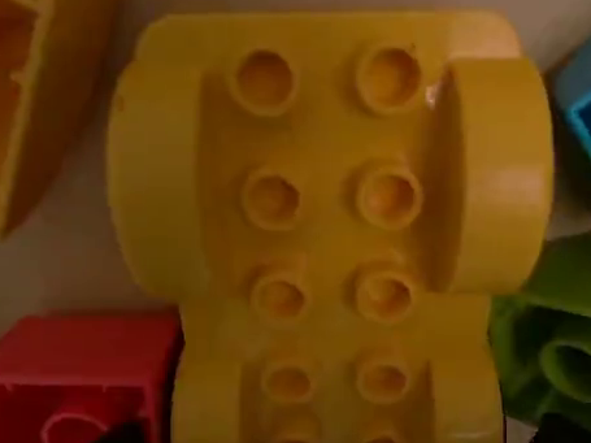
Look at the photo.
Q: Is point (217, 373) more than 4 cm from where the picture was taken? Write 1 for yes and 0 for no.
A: 1
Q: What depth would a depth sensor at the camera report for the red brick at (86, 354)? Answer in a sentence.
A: The red brick at (86, 354) sits about 9.0 cm away.
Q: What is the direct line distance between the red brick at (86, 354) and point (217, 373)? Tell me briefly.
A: Around 2.6 cm, point to point.
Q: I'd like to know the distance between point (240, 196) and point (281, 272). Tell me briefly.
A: ~1.2 cm
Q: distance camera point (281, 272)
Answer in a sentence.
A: I'd estimate 7.4 cm.
